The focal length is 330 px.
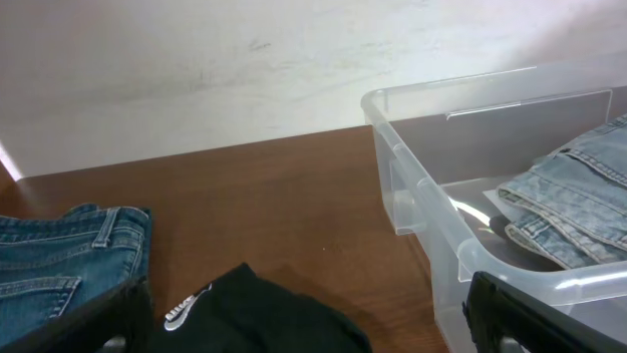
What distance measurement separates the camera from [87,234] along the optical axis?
356mm

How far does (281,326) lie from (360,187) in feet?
0.823

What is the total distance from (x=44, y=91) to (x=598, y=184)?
0.810 m

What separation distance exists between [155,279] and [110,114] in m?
0.393

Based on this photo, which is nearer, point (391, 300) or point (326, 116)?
point (391, 300)

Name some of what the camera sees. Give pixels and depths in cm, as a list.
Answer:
- pale wall [242,55]: 56.1 cm
- light jeans [579,205]: 29.2 cm

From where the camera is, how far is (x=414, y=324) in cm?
26.3

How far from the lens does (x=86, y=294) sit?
0.287 m

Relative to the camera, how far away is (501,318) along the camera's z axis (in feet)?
0.259

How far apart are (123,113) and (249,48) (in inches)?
10.42

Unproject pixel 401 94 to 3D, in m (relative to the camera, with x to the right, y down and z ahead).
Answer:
(0.092, -0.085, 0.340)

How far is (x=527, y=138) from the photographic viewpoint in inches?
14.97

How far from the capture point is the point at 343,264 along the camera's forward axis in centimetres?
33.0

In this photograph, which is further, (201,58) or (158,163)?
(158,163)

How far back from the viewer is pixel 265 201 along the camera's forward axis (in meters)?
0.452

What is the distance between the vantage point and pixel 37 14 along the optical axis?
0.518 meters

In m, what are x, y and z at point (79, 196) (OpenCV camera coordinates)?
(-0.394, 0.033, 0.543)

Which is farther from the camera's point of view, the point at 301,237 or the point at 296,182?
the point at 296,182
